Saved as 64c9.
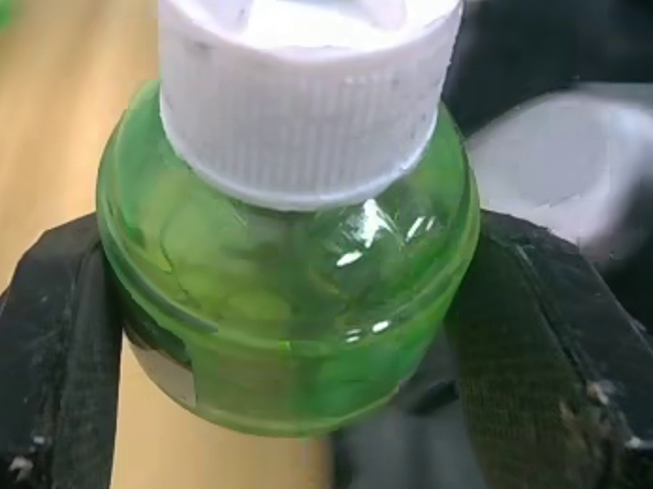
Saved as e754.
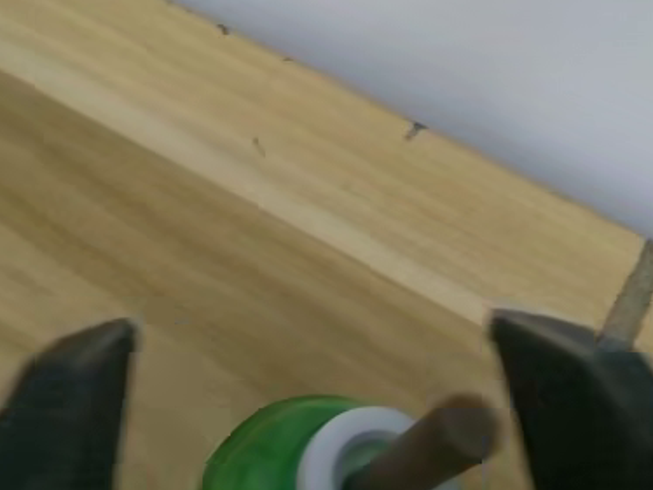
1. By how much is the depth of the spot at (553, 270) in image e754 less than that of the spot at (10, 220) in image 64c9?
6.2 centimeters.
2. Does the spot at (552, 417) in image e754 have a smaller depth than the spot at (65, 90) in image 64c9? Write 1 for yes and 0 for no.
1
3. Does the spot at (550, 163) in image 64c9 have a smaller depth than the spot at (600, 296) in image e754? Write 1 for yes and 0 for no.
0
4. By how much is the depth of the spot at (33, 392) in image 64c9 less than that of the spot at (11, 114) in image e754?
11.7 centimeters.
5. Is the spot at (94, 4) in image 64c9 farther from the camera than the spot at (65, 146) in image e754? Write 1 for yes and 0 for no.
1
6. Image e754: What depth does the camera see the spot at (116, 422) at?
Approximately 8.3 centimeters.
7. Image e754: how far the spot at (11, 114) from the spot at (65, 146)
Approximately 1.8 centimeters.
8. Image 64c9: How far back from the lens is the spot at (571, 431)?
Approximately 6.8 centimeters.
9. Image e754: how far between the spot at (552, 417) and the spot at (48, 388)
Approximately 6.0 centimeters.
